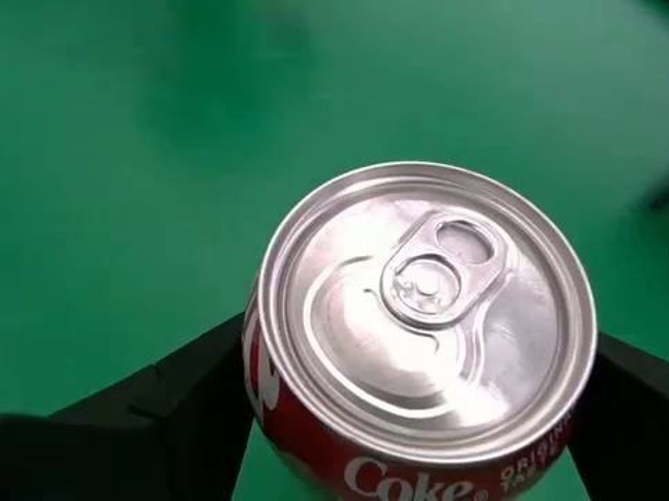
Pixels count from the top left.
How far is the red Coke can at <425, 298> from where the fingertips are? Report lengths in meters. 0.032
